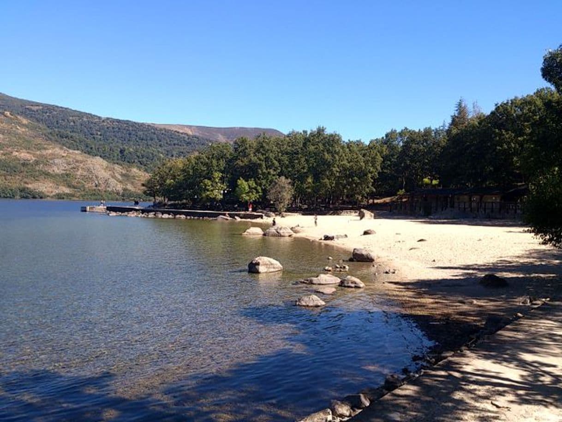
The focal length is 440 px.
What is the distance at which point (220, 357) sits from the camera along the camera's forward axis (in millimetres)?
13602

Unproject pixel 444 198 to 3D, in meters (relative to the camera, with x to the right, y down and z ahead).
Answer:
(28.98, -2.25, 78.19)

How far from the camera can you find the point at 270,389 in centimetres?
1121

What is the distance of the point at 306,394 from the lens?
10.9 m

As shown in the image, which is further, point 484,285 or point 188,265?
point 188,265

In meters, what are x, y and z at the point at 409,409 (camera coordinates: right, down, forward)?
(2.29, 3.54, 7.88)

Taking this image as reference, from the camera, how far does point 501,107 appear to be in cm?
7138

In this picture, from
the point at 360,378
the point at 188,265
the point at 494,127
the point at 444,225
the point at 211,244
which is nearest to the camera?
the point at 360,378

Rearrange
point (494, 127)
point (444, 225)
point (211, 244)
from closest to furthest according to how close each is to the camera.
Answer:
point (211, 244)
point (444, 225)
point (494, 127)

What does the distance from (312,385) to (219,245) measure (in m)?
33.7

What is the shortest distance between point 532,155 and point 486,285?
17.6m

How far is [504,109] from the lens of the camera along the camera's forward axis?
232ft

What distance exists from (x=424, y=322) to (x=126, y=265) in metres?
22.8

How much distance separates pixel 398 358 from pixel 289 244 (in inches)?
1282

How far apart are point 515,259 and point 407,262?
6819 millimetres

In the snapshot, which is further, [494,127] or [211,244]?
[494,127]

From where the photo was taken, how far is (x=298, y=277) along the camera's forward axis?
26.9m

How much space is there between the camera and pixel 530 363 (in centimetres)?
1020

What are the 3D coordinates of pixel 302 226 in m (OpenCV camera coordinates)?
(3.24, 2.29, 65.31)

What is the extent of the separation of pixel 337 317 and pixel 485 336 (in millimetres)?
6176

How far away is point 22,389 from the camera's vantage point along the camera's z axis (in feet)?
37.3

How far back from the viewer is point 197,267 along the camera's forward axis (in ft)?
103
